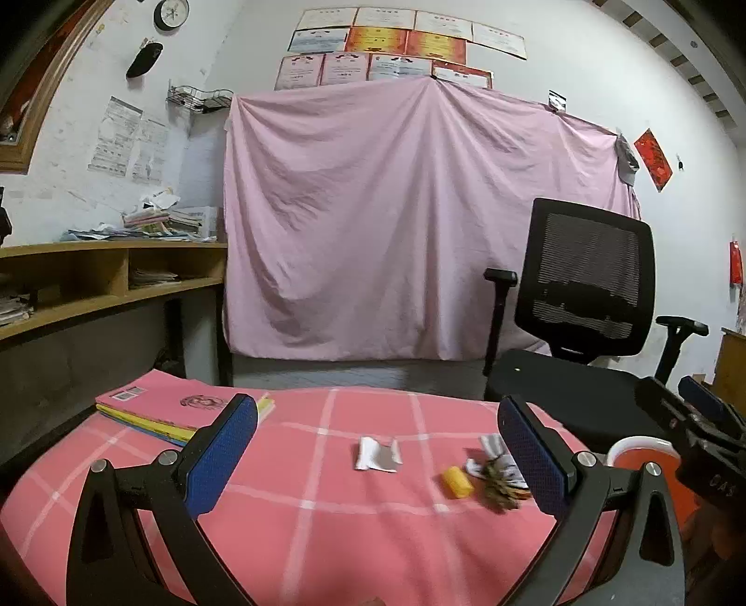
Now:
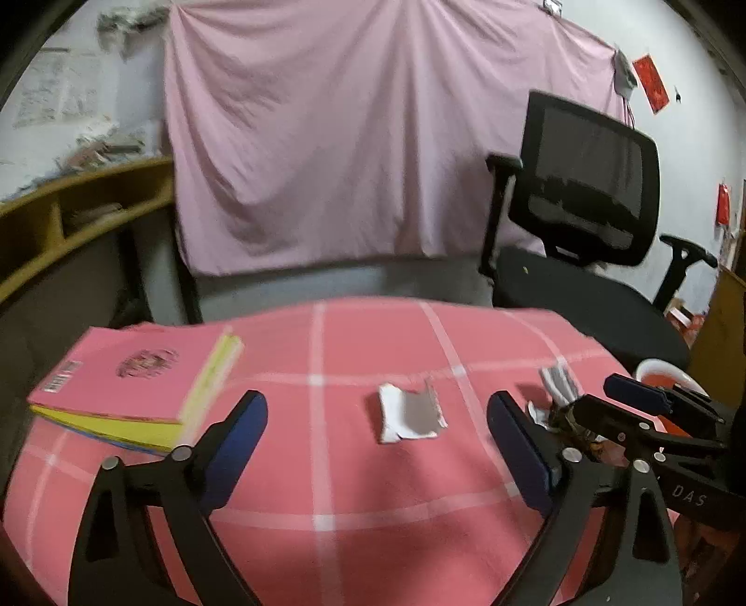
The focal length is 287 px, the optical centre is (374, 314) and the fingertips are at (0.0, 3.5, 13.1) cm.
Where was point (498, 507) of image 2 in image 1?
[427, 516]
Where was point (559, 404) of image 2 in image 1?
[489, 459]
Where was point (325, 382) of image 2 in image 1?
[328, 433]
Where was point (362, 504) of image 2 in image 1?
[334, 498]
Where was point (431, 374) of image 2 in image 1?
[403, 437]
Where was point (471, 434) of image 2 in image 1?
[420, 473]
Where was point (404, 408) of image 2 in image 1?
[375, 452]
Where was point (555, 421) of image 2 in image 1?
[485, 470]
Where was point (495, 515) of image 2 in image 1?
[423, 520]
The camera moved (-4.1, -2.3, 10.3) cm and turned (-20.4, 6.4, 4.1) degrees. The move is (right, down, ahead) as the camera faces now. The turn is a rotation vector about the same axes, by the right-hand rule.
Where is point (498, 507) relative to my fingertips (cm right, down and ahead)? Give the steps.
In image 1: (427, 516)
Lens distortion: noticeable, but triangulation still works here
Corrected for the turn = (427, 516) rotated by (20.4, -6.4, -4.1) degrees = (397, 385)
Shift in y = 385 − 507 = -122 px
Pixels from centre = 385 − 314 = 71 px
Depth = (focal length × move down − pixels from centre × move ahead) / shift = (287 × (-2.3) − 71 × 10.3) / (-122) = (-660.1 − 731.3) / (-122) = -1391.4 / (-122) = 11.4 cm
Right of the camera ≈ 6.5 cm
Down from the camera ≈ 10.1 cm
From the fingertips = (right, down, depth) − fingertips = (6.5, 10.1, 11.4) − (0.0, 3.5, 13.1) = (6.5, 6.6, -1.7) cm
Between the fingers? no
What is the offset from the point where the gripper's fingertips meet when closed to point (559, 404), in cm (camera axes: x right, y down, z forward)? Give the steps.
In image 1: (489, 459)
Lens distortion: too large to triangulate
Estimated depth ≈ 15.8 cm
Right of the camera ≈ 12.5 cm
Down from the camera ≈ 6.1 cm
From the fingertips = (right, down, depth) − fingertips = (12.5, 6.1, 15.8) − (0.0, 3.5, 13.1) = (12.5, 2.6, 2.7) cm
Between the fingers? no
